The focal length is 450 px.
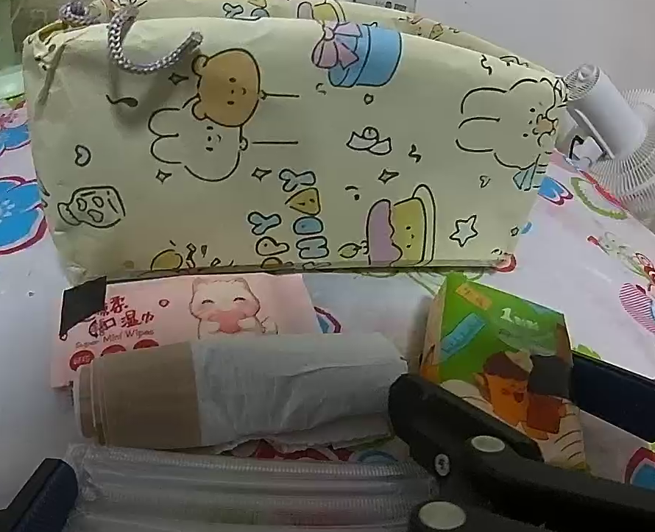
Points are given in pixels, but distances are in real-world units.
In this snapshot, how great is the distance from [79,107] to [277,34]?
2.35 inches

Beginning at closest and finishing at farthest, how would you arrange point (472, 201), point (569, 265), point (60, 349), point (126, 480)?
point (126, 480) → point (60, 349) → point (472, 201) → point (569, 265)

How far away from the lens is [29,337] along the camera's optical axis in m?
0.135

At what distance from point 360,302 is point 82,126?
0.391 feet

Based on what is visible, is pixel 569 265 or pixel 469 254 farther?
pixel 569 265

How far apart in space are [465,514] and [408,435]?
53 millimetres

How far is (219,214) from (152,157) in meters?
0.032

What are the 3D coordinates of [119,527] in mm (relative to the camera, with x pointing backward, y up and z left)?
(-90, -64, 50)

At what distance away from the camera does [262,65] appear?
12.0cm

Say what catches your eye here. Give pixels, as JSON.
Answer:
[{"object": "clear ribbed plastic pack", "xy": [238, 531]}]

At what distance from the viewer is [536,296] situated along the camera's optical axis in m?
0.207

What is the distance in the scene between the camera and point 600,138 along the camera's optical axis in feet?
2.181

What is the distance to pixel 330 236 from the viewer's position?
0.171 meters

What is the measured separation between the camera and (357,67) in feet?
0.426

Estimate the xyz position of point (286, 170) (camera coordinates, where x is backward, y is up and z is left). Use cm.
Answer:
(-14.7, 3.2, 1.3)

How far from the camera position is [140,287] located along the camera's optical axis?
14.8 centimetres

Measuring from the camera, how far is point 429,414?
10.6 cm

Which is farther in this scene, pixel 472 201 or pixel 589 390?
pixel 472 201
